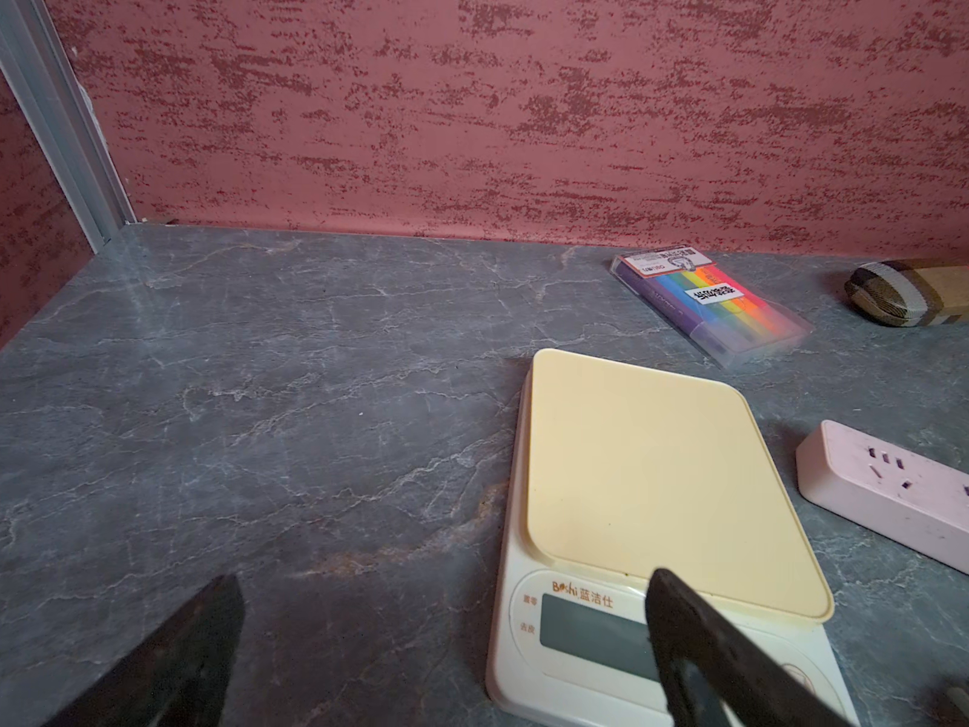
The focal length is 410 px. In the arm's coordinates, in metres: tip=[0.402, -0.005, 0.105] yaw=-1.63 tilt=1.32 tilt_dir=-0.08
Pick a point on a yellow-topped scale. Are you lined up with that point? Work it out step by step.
Yellow-topped scale: pixel (652, 464)
Spot straight below the gripper: (421, 698)
Error right in the picture ≈ 0.109 m
Error up in the picture ≈ 0.083 m
Picture right, in the arm's axes = (cos(yaw), sin(yaw)) = (cos(-1.63), sin(-1.63)) = (-0.059, -0.998)
Picture up, in the arm's axes = (-sin(yaw), cos(yaw)) = (0.998, -0.059)
Move = error right × picture right + error up × picture up = 0.109 × (-0.059, -0.998) + 0.083 × (0.998, -0.059) = (0.076, -0.114) m
New position = tip + move = (0.402, -0.005) + (0.076, -0.114) = (0.478, -0.119) m
Length of the move = √(0.076² + (-0.114)²) = 0.137 m
Lined up (within 0.02 m)? 0.137 ≥ 0.02, so no
